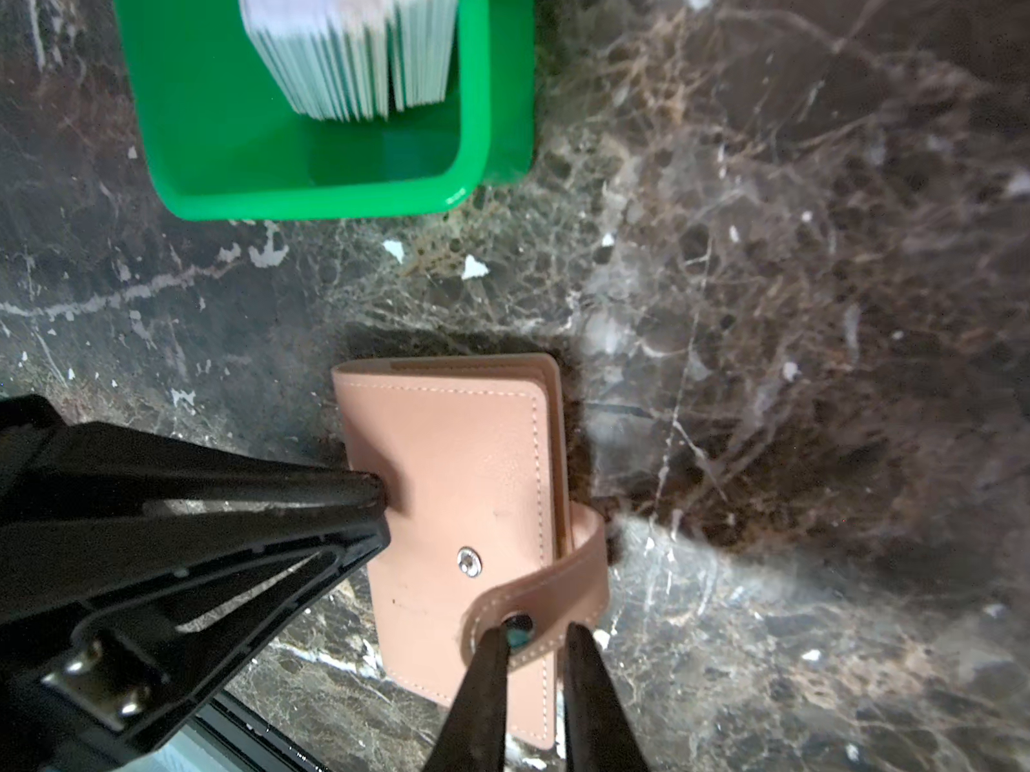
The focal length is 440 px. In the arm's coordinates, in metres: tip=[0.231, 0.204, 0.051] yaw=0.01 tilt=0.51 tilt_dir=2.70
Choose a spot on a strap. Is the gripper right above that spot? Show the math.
Strap: at (560, 595)
Where the gripper would land: (530, 645)
Offset right in the image ≈ 0.003 m
Offset up in the image ≈ 0.008 m
Image right, in the arm's axes = (cos(yaw), sin(yaw)) = (cos(0.01), sin(0.01)) = (1.000, 0.010)
Image up, in the arm's axes = (-sin(yaw), cos(yaw)) = (-0.010, 1.000)
Move = offset right × image right + offset up × image up = 0.003 × (1.000, 0.010) + 0.008 × (-0.010, 1.000) = (0.003, 0.008) m
Target = tip + move = (0.231, 0.204) + (0.003, 0.008) = (0.234, 0.212) m
Length of the move = √(0.003² + 0.008²) = 0.009 m
Lined up (within 0.02 m)? 0.009 < 0.02, so yes
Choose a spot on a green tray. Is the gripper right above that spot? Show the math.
Green tray: at (241, 159)
Where the gripper would land: (530, 645)
Offset right in the image ≈ -0.093 m
Offset up in the image ≈ 0.103 m
Image right, in the arm's axes = (cos(yaw), sin(yaw)) = (cos(0.01), sin(0.01)) = (1.000, 0.010)
Image up, in the arm's axes = (-sin(yaw), cos(yaw)) = (-0.010, 1.000)
Move = offset right × image right + offset up × image up = -0.093 × (1.000, 0.010) + 0.103 × (-0.010, 1.000) = (-0.094, 0.102) m
Target = tip + move = (0.231, 0.204) + (-0.094, 0.102) = (0.137, 0.306) m
Length of the move = √((-0.094)² + 0.102²) = 0.139 m
Lined up (within 0.02 m)? 0.139 ≥ 0.02, so no
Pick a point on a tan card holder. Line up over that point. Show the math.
Tan card holder: at (453, 426)
Where the gripper would land: (530, 645)
Offset right in the image ≈ -0.033 m
Offset up in the image ≈ 0.037 m
Image right, in the arm's axes = (cos(yaw), sin(yaw)) = (cos(0.01), sin(0.01)) = (1.000, 0.010)
Image up, in the arm's axes = (-sin(yaw), cos(yaw)) = (-0.010, 1.000)
Move = offset right × image right + offset up × image up = -0.033 × (1.000, 0.010) + 0.037 × (-0.010, 1.000) = (-0.033, 0.037) m
Target = tip + move = (0.231, 0.204) + (-0.033, 0.037) = (0.198, 0.241) m
Length of the move = √((-0.033)² + 0.037²) = 0.050 m
Already lined up (within 0.02 m)? 0.050 ≥ 0.02, so no
